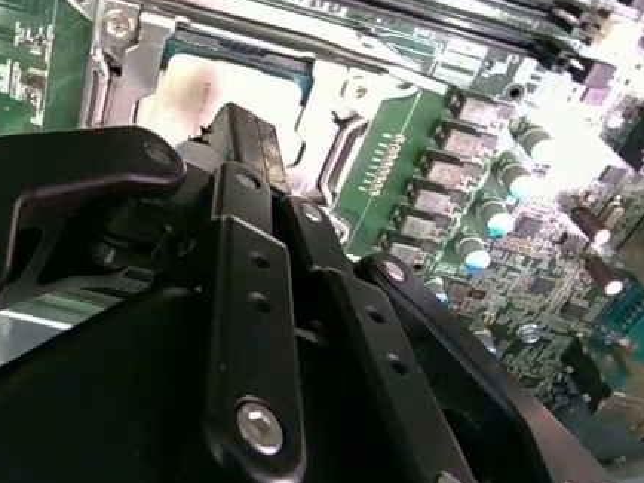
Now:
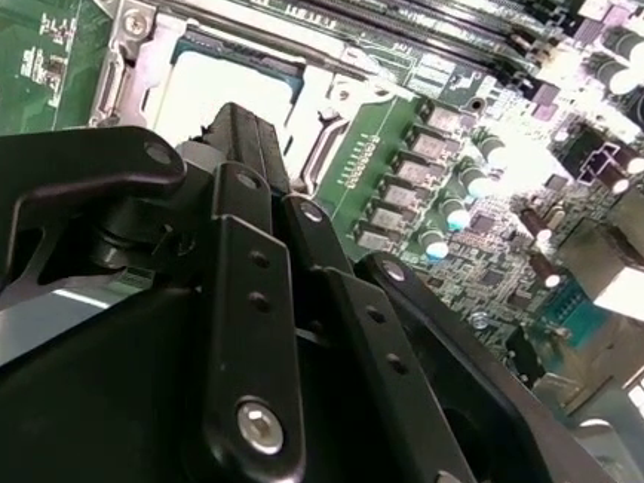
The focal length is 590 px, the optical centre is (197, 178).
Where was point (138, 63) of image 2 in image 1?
[125, 70]
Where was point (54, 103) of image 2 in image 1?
[36, 120]
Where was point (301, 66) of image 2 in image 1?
[310, 61]
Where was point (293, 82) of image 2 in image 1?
[301, 80]
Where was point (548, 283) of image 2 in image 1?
[608, 290]
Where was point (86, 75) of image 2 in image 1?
[69, 87]
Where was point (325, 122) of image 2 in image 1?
[342, 123]
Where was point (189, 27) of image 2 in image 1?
[178, 26]
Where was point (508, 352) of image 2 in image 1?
[564, 368]
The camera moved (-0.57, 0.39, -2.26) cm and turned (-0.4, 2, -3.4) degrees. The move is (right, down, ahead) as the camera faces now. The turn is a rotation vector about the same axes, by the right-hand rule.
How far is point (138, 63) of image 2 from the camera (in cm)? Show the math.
Match in image 1: (125, 70)
Lens distortion: small
Corrected for the turn = (125, 70) rotated by (0.4, -2, 3.4) degrees = (111, 61)
Parallax in x = 111 − 138 = -27 px
Pixels from centre = 111 − 197 = -86 px
Depth = (focal length × move right − pixels from centre × move ahead) / parallax = (590 × (-0.57) − (-86) × (-2.26)) / (-27) = (-336.3 − 194.36) / (-27) = -530.66 / (-27) = 19.7 cm
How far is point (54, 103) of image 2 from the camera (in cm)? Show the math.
Match in image 1: (36, 120)
Lens distortion: small
Corrected for the turn = (36, 120) rotated by (0.4, -2, 3.4) degrees = (17, 105)
Parallax in x = 17 − 54 = -37 px
Pixels from centre = 17 − 197 = -180 px
Depth = (focal length × move right − pixels from centre × move ahead) / parallax = (590 × (-0.57) − (-180) × (-2.26)) / (-37) = (-336.3 − 406.8) / (-37) = -743.1 / (-37) = 20.1 cm
